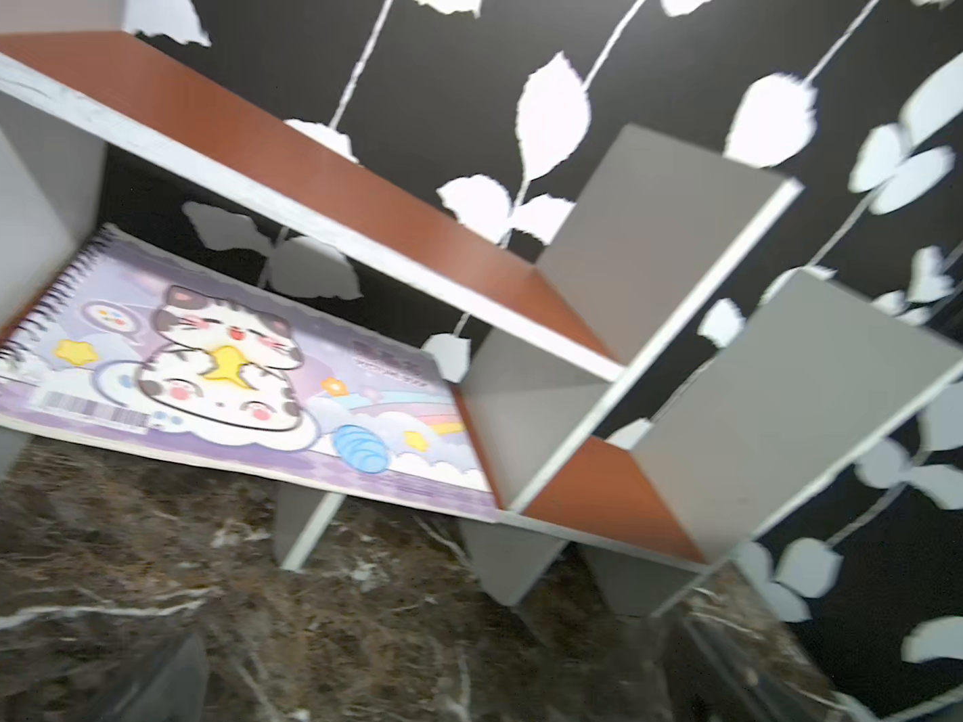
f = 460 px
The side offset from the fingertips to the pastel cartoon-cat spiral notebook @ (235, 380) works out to 11.3 centimetres left.
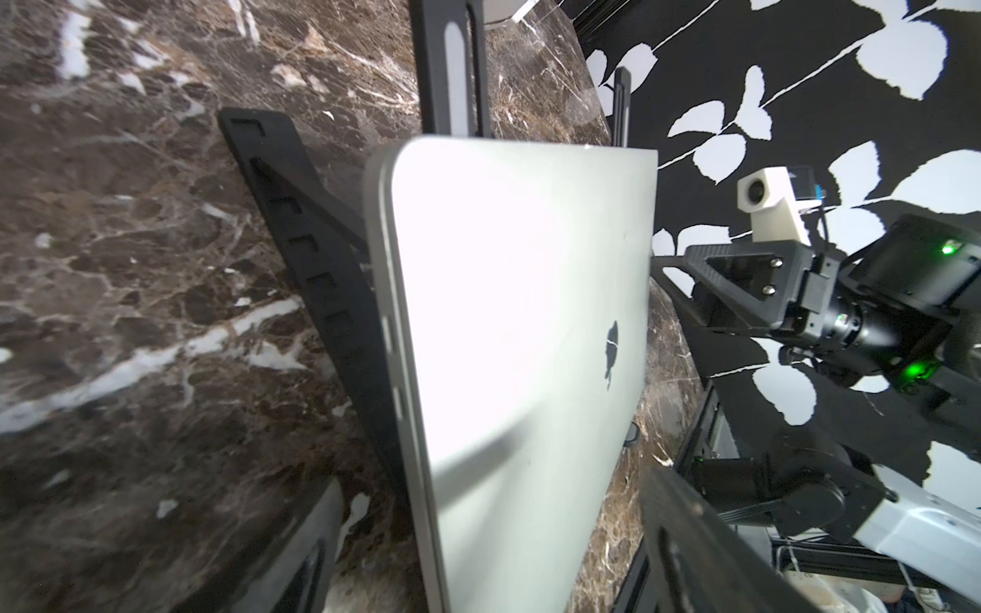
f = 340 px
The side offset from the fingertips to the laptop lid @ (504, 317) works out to 0.6 centimetres right.
